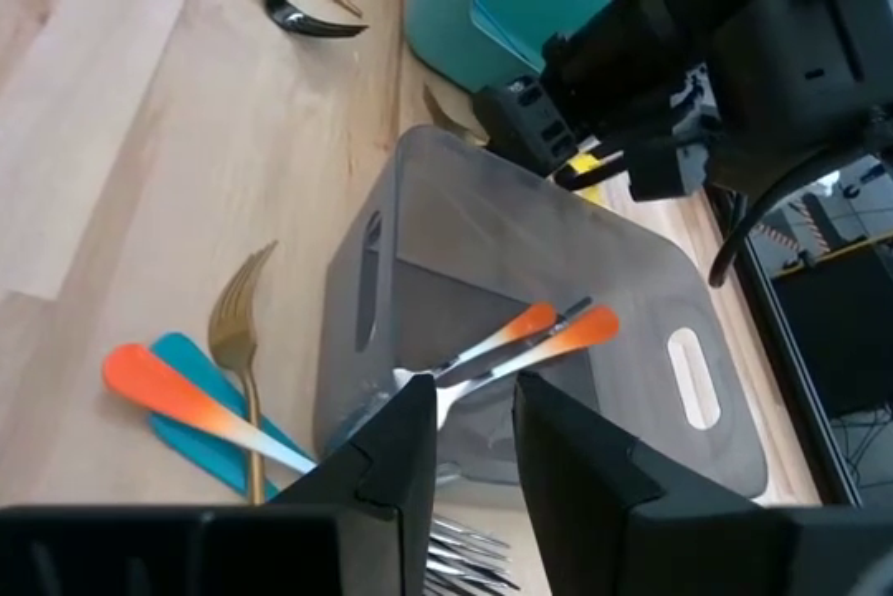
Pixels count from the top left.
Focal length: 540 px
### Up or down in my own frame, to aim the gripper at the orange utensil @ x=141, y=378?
Move the gripper down.

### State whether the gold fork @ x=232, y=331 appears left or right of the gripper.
Left, as far as I can tell.

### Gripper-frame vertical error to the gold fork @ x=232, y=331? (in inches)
It's 1.2 in down.

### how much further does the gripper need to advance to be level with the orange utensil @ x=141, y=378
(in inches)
2.6 in ahead.

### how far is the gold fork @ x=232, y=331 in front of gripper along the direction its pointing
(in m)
About 0.098 m.

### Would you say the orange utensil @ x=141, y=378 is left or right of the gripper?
That's left.

